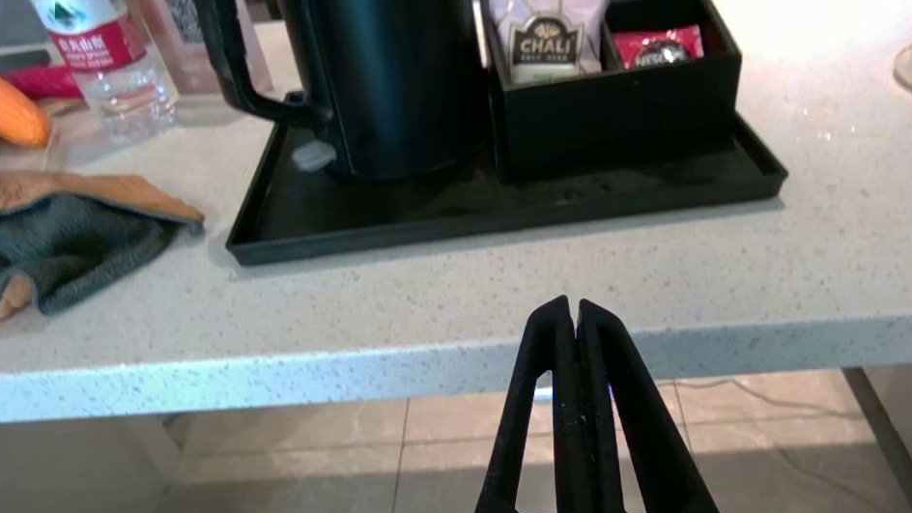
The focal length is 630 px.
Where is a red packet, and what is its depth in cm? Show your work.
Location: (667, 42)
Edge pixels: (619, 51), (701, 41)
Span in pixels = sqrt((701 - 619)^2 + (51 - 41)^2) = 83 px
Physical span ≈ 6.2 cm
Depth = focal length * physical span / span in pixels = 630 * 6.2 / 83 = 47.1 cm
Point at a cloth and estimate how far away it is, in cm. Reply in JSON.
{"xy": [36, 236], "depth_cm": 41.1}
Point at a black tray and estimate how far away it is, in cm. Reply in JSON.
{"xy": [314, 213], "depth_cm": 44.4}
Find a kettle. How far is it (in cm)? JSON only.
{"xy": [387, 52], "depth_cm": 40.9}
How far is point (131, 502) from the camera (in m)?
1.302
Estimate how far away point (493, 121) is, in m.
0.458
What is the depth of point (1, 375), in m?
0.365
